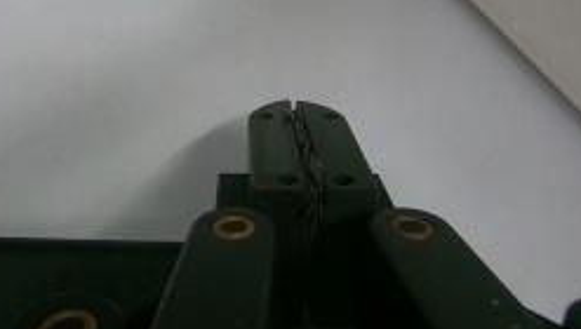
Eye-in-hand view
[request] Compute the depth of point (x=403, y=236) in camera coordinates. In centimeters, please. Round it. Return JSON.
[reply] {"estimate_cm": 7}
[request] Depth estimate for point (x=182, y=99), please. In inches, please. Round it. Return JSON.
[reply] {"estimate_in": 4}
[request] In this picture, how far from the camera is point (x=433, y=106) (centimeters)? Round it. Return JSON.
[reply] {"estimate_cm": 13}
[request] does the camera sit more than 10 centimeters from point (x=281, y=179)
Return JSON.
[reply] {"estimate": false}
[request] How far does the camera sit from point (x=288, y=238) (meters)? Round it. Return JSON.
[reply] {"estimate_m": 0.08}
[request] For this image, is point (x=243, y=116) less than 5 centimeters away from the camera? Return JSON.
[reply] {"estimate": false}
